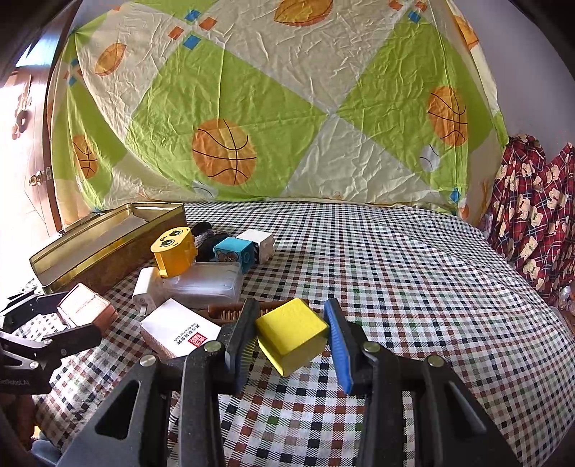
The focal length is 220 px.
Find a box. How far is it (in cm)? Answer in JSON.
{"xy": [262, 240], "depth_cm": 26.9}
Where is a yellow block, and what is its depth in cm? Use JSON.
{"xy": [292, 334], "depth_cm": 9.6}
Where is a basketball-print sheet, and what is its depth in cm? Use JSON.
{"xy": [356, 101], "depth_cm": 38.3}
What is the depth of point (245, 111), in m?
0.403
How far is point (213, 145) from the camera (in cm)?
43.8
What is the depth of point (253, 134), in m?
0.427
